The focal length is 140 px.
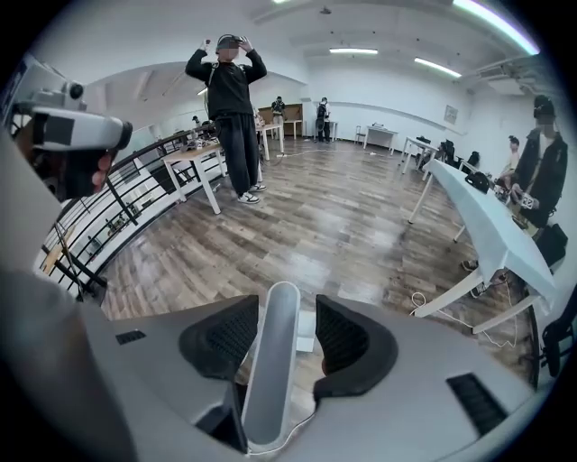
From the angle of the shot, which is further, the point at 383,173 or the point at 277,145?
the point at 277,145

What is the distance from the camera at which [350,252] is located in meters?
1.084

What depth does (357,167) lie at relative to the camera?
246.2 cm

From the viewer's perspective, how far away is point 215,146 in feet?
3.914

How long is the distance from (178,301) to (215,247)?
0.569 meters

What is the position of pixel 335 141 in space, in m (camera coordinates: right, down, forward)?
(1.858, -3.269, 4.422)

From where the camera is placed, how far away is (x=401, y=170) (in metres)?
2.461

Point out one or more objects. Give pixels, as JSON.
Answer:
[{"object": "pale handle", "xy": [273, 369]}]

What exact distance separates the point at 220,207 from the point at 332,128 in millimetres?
5034

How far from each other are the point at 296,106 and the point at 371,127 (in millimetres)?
3075

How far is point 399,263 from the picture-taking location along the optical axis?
0.952 metres

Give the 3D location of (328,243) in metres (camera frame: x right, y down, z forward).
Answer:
(0.374, 0.129, 1.166)

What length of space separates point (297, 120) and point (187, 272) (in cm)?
598.7

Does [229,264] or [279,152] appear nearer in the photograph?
[229,264]

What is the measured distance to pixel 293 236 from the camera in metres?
1.245

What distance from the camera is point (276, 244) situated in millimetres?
1190

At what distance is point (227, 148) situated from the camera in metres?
1.206

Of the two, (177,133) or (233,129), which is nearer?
(233,129)
